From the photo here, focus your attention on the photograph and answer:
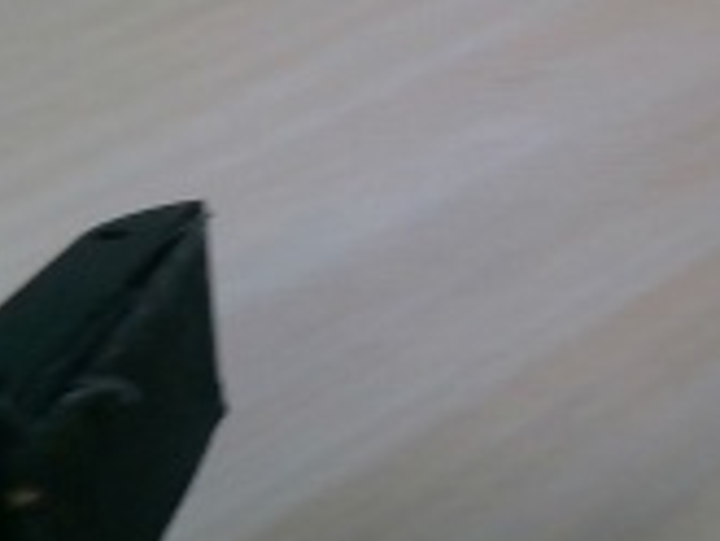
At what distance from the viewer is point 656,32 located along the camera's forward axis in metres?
0.176

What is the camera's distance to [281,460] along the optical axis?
5.33 inches

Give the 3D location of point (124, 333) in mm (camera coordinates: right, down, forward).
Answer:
(-18, 5, 78)

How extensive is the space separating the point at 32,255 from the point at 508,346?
0.072 meters

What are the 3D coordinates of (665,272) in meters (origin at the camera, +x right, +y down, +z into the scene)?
(0.051, 0.000, 0.151)

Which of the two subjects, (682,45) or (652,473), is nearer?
(652,473)

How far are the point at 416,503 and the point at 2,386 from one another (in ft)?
0.248

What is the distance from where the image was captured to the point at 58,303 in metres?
0.079

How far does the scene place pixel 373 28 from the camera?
0.172 m

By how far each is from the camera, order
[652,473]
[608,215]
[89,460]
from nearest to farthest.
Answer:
[89,460] → [652,473] → [608,215]

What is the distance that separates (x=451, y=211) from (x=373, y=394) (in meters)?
0.034

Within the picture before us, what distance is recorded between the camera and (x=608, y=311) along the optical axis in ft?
0.484

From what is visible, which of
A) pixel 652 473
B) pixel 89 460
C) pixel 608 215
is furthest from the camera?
pixel 608 215

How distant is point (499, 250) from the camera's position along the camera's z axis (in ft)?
0.498

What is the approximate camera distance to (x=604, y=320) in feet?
0.481

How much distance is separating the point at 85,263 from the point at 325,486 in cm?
6.0

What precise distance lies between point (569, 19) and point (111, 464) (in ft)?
0.430

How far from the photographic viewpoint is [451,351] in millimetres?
144

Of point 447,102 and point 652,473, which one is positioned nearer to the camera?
point 652,473

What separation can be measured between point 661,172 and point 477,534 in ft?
0.232

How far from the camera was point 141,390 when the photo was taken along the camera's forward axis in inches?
3.19

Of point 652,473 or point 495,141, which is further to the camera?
point 495,141

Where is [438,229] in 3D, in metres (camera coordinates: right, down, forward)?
(0.013, -0.007, 0.153)
